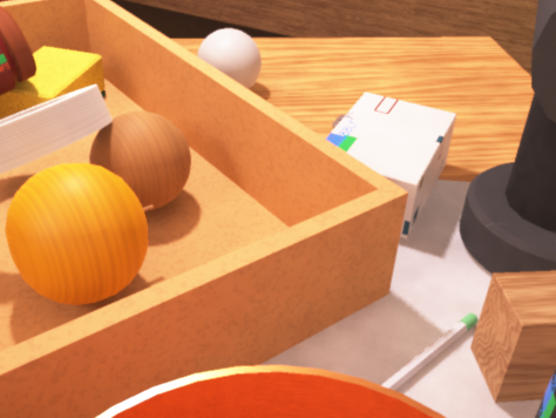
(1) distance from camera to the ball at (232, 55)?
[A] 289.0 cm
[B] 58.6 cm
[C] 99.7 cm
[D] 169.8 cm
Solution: [B] 58.6 cm
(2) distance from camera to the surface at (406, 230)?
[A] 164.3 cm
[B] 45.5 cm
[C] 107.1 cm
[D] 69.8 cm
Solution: [B] 45.5 cm
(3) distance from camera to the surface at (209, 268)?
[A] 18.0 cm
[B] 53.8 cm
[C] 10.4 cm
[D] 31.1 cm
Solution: [D] 31.1 cm
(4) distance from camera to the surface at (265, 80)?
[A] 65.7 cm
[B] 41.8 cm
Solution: [A] 65.7 cm
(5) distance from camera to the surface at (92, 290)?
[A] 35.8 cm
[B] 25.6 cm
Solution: [A] 35.8 cm
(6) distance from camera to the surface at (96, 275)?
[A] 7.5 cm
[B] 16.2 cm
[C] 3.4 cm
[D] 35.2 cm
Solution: [D] 35.2 cm
